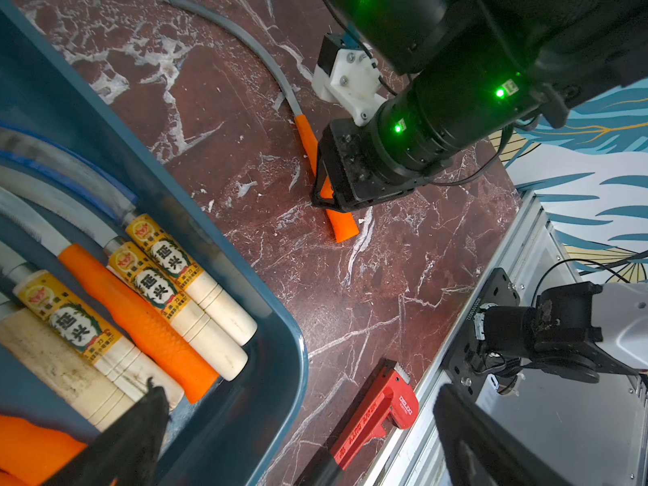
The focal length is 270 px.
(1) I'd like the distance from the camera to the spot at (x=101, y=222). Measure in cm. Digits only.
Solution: 19.3
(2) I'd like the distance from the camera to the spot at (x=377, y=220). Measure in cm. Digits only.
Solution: 36.0
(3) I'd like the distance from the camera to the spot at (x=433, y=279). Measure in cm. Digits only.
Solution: 39.8
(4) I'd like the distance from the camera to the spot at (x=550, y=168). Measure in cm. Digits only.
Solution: 54.8
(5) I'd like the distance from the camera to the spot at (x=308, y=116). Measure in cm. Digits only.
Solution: 32.7
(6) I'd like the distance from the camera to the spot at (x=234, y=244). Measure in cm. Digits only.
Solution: 25.8
